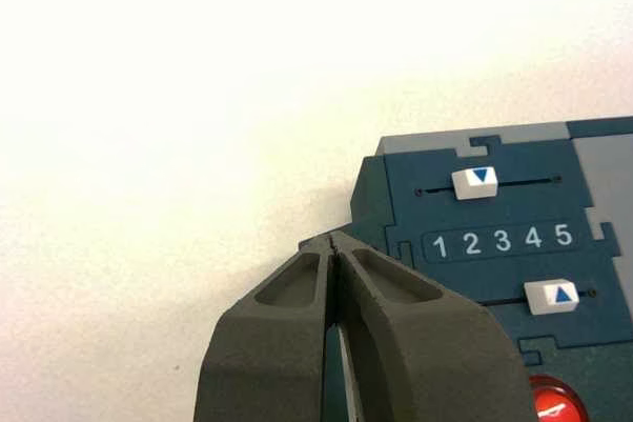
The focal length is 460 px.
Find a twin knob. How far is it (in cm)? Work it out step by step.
Position in the image: (551, 296)
Opposite edges: (527, 299), (577, 294)
Apparent size = sqrt((577 - 527)^2 + (299 - 294)^2) = 50 px
Actual size ≈ 2.1 cm
Depth = focal length * actual size / apparent size = 460 * 2.1 / 50 = 19.3 cm
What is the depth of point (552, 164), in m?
0.23
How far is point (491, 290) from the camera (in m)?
0.21
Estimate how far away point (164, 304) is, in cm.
29.3
